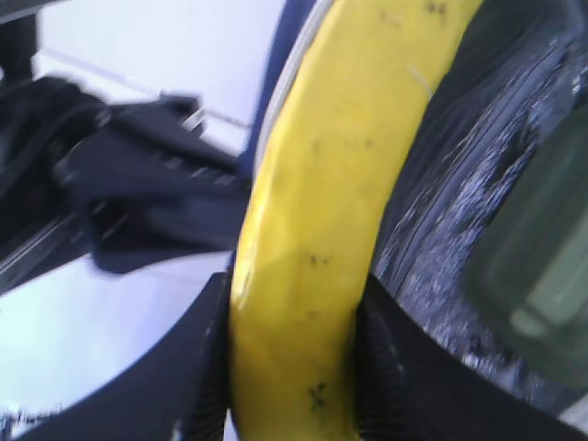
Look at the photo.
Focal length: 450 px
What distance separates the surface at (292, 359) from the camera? 9.1 cm
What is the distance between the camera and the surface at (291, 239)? 9.0 cm
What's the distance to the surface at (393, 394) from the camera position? 7.1 cm
